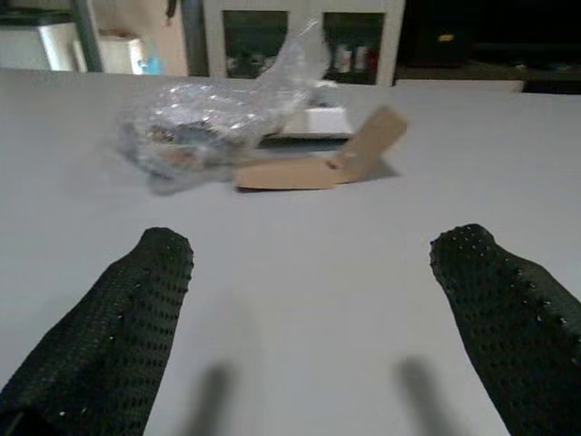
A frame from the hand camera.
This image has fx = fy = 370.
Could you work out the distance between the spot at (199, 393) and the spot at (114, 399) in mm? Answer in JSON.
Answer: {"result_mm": 76}
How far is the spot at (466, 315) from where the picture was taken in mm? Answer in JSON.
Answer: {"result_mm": 89}
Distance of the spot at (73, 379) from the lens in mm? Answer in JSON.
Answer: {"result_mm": 54}
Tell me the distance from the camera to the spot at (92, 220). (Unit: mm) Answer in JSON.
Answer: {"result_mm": 236}
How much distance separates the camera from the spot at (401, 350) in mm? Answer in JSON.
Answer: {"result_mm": 147}
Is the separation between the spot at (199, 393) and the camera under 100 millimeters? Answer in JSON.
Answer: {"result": false}
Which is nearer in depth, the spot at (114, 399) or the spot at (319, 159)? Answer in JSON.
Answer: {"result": "spot at (114, 399)"}
